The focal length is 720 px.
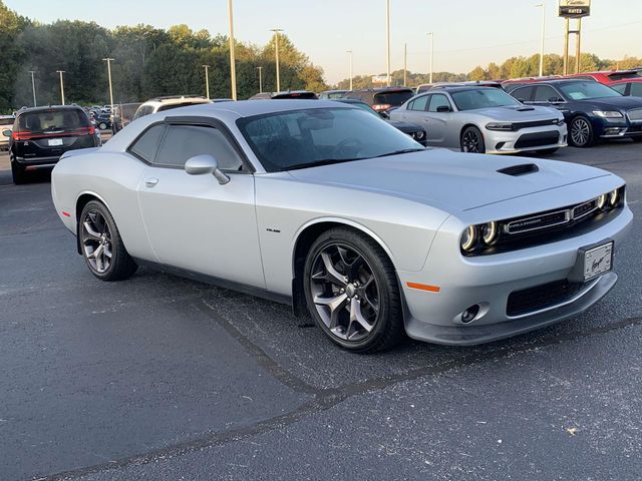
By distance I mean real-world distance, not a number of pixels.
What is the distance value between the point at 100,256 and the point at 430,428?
3775 millimetres

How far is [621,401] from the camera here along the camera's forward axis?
3365 millimetres

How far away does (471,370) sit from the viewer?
150 inches

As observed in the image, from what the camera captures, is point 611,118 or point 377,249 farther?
point 611,118

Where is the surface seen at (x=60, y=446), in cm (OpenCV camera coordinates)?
(-116, 92, 320)

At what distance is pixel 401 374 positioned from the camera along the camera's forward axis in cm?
380

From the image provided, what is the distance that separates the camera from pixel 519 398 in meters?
3.45

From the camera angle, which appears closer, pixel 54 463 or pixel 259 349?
pixel 54 463

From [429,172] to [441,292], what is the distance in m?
0.93

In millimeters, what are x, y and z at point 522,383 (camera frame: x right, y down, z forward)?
(1014, 720, 3621)

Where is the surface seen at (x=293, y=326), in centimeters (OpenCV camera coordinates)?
(-18, 56, 470)

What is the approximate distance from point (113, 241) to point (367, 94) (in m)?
15.4

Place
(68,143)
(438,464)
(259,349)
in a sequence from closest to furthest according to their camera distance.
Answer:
(438,464), (259,349), (68,143)

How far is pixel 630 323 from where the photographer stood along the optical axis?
14.5 feet

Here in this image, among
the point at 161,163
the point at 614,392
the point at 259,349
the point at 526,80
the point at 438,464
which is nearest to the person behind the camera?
the point at 438,464

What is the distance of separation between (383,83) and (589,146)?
202 ft

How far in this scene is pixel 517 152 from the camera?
14805mm

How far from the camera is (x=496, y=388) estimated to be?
3.58 metres

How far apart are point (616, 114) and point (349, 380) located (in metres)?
13.8

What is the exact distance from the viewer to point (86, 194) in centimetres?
610

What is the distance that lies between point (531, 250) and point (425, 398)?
36.7 inches

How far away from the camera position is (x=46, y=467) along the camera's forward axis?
119 inches

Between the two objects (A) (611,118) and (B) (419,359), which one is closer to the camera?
(B) (419,359)
